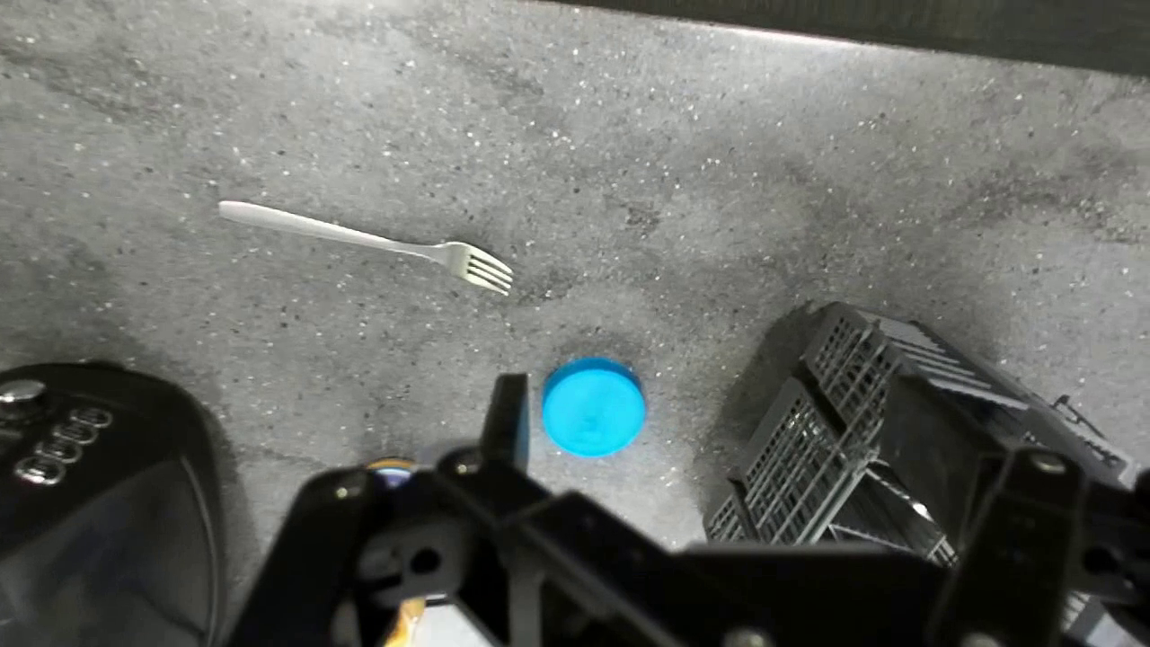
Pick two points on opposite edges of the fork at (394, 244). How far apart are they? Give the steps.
Real size ~ 17.4 cm
Edge pixels: (237, 201), (512, 276)
Apparent size = sqrt((512 - 237)**2 + (276 - 201)**2) = 285 px
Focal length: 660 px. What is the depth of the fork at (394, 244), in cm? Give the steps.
Distance = focal length * real size / apparent size = 660 * 17.4 / 285 = 40.3 cm
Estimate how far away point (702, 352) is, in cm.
46.5
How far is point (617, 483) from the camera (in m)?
0.507
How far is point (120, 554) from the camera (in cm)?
41.2
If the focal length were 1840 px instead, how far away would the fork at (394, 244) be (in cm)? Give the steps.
Distance = focal length * real size / apparent size = 1840 * 17.4 / 285 = 112.3 cm
